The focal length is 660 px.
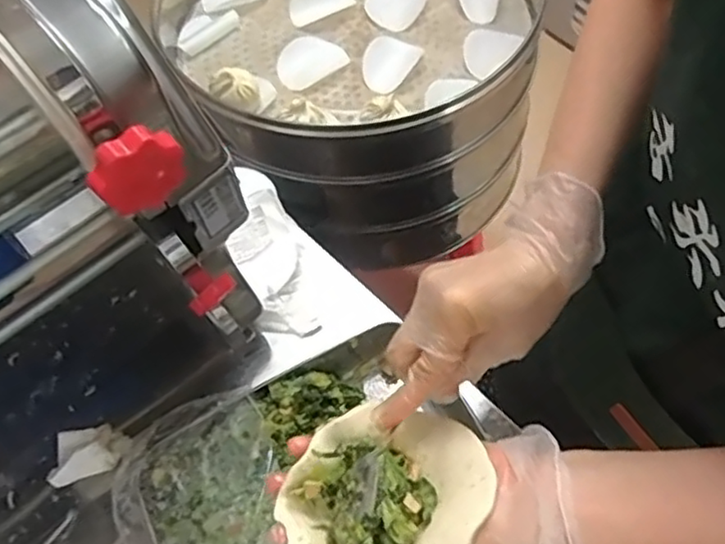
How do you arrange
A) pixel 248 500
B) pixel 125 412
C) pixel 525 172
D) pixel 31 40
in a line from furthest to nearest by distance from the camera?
pixel 525 172
pixel 125 412
pixel 248 500
pixel 31 40

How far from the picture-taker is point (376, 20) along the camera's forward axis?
91.5 centimetres

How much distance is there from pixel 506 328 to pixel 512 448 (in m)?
0.070

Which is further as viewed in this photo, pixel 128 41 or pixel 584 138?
pixel 584 138

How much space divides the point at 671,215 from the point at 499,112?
51.8 cm

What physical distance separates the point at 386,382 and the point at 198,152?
0.282 metres

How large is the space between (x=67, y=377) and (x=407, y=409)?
1.267ft

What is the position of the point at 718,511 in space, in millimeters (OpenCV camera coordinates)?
(181, 122, 323)

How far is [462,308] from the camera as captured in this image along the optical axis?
1.207ft

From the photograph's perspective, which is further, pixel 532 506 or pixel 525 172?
pixel 525 172

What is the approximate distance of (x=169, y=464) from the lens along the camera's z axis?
531 millimetres

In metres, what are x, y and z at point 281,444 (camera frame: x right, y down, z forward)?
(-0.063, 0.138, 0.539)

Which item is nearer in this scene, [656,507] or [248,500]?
[656,507]

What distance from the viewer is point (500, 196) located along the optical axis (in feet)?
3.270

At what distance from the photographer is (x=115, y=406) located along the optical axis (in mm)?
673

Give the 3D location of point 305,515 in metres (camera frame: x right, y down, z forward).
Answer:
(-0.031, 0.138, 0.382)

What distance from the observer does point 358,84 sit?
87.4cm

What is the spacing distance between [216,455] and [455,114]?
44.7cm

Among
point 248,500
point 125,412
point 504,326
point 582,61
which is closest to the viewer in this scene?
point 504,326

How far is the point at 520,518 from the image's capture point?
13.58 inches

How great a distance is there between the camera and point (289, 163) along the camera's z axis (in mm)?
890

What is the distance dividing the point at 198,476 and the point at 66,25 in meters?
0.333

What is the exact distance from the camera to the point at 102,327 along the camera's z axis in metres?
0.649
